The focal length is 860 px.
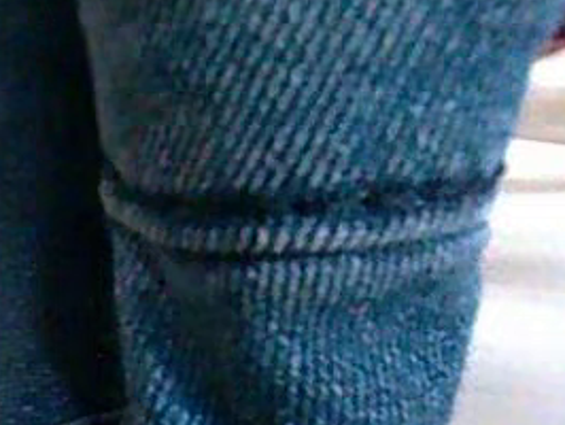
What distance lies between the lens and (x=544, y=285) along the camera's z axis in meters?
0.59

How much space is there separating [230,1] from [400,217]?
0.059 ft

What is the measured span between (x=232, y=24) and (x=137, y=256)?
17 millimetres

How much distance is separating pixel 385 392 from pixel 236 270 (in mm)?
13

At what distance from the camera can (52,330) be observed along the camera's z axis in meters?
0.09

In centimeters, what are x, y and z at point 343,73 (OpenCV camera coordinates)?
(0.4, -0.9, 5.8)

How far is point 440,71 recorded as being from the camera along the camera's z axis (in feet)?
0.20

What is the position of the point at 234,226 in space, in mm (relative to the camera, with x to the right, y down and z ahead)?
(-3, 1, 57)

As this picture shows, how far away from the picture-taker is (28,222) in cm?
9.9

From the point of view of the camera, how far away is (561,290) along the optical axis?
0.59 m

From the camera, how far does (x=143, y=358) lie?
0.194 feet

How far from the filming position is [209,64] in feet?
0.19

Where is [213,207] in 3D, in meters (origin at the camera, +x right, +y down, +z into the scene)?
(-0.005, 0.000, 0.057)

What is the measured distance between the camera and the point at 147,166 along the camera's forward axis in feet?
0.19

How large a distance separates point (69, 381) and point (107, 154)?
38 mm

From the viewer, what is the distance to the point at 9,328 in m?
0.10
